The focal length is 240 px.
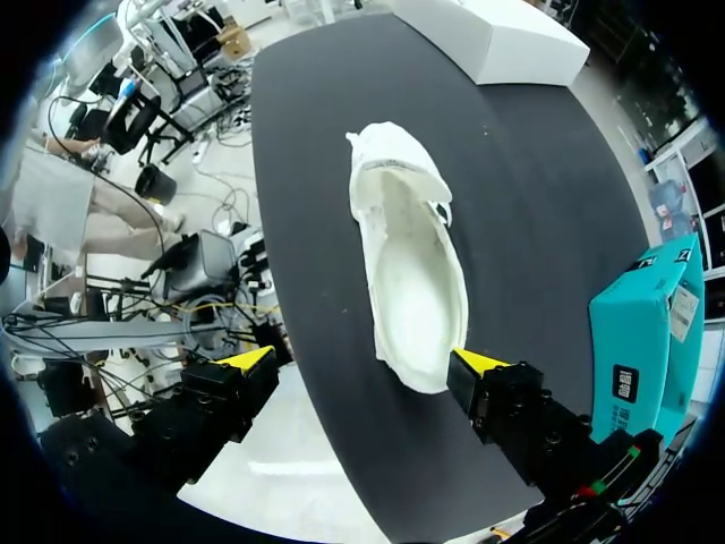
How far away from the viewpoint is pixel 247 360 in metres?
0.08

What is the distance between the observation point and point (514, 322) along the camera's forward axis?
24.9cm

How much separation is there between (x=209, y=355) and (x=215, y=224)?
778mm

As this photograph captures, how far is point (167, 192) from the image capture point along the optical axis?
1.24 metres

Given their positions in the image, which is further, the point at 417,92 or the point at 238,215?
the point at 238,215

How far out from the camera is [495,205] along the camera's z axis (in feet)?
0.89

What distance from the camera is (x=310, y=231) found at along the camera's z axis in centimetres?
29.6

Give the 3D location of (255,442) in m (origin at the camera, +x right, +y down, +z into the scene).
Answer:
(-0.627, 1.008, 1.003)

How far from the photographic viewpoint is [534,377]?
0.06 meters

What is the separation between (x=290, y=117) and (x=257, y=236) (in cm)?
75.2

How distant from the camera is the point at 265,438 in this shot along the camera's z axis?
100.0cm

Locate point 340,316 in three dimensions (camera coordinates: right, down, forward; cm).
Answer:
(-2.8, 5.8, 27.8)

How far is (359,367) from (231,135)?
5.575ft

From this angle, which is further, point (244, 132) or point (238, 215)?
point (244, 132)

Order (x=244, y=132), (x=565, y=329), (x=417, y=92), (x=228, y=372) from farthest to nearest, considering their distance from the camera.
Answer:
(x=244, y=132) → (x=417, y=92) → (x=565, y=329) → (x=228, y=372)

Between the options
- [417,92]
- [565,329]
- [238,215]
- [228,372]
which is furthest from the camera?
[238,215]

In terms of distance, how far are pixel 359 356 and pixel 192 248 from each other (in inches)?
36.01

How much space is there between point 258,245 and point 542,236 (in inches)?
39.23

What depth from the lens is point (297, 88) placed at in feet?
1.12

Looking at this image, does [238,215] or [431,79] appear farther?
[238,215]

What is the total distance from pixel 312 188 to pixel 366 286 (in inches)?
5.86

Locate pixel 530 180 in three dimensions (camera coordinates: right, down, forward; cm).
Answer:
(23.9, -12.5, 26.8)

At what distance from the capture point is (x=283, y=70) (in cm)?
36.0
